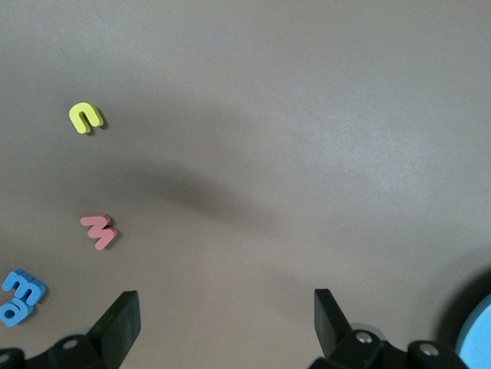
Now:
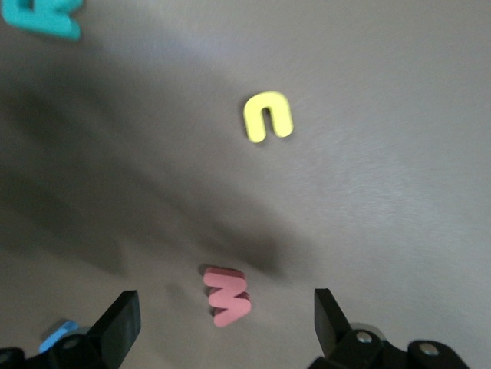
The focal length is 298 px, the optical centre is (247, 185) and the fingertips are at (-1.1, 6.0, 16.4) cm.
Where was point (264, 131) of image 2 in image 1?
[88, 125]
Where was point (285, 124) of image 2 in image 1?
[95, 119]
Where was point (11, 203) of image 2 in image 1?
out of view
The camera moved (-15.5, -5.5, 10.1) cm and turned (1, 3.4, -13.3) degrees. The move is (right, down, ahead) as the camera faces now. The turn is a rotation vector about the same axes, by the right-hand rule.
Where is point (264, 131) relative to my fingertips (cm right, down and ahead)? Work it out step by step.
Match in image 1: (88, 125)
Lens distortion: small
Corrected for the turn = (88, 125) rotated by (-1, -3.4, 13.3) degrees = (84, 91)
Shift in x = 84 − 264 = -180 px
Pixels from centre = 84 − 247 = -163 px
Depth = (focal length × move right − pixels from centre × move ahead) ÷ shift = (298 × (-15.5) − (-163) × 10.1) ÷ (-180) = (-4619 − (-1646.3)) ÷ (-180) = -2972.7 ÷ (-180) = 16.5 cm
Right of the camera = (x − centre x) × depth ÷ focal length = (264 − 247) × 16.5 ÷ 298 = 0.9 cm
Down from the camera = (y − centre y) × depth ÷ focal length = (131 − 185) × 16.5 ÷ 298 = -3.0 cm
Offset = (right, down, depth) − fingertips = (0.9, -3.0, 16.5) − (-1.1, 6.0, 16.4) = (2.0, -9.0, 0.1) cm
If I closed now, would that point be between the fingertips? no
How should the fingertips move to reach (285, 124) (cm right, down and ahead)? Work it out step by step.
Match in image 1: (95, 119)
Lens distortion: small
Corrected for the turn = (95, 119) rotated by (-1, -3.4, 13.3) degrees = (92, 86)
Shift in x = 92 − 285 = -193 px
Pixels from centre = 92 − 247 = -155 px
Depth = (focal length × move right − pixels from centre × move ahead) ÷ shift = (298 × (-15.5) − (-155) × 10.1) ÷ (-193) = (-4619 − (-1565.5)) ÷ (-193) = -3053.5 ÷ (-193) = 15.8 cm
Right of the camera = (x − centre x) × depth ÷ focal length = (285 − 247) × 15.8 ÷ 298 = 2.0 cm
Down from the camera = (y − centre y) × depth ÷ focal length = (124 − 185) × 15.8 ÷ 298 = -3.2 cm
Offset = (right, down, depth) − fingertips = (2.0, -3.2, 15.8) − (-1.1, 6.0, 16.4) = (3.1, -9.2, -0.6) cm
If I closed now, would that point be between the fingertips? no
